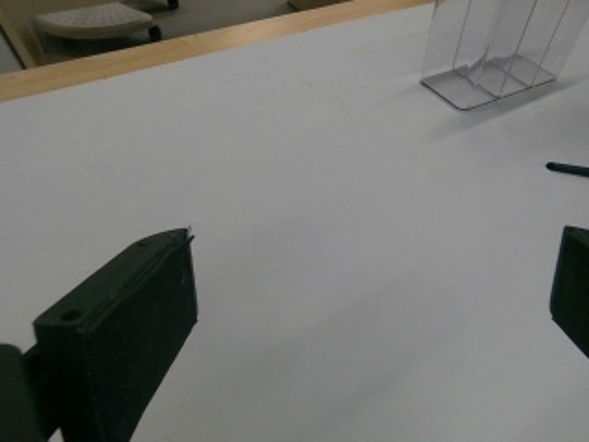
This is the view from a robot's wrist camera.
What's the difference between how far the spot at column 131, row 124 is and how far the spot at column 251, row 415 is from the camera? 14.7cm
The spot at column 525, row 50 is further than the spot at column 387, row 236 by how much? 6.7cm
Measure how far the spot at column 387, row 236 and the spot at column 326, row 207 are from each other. 4.3cm
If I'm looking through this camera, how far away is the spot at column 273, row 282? 21.9cm
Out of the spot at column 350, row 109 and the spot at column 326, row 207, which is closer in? The spot at column 326, row 207
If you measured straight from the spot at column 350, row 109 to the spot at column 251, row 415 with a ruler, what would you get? 24.2cm
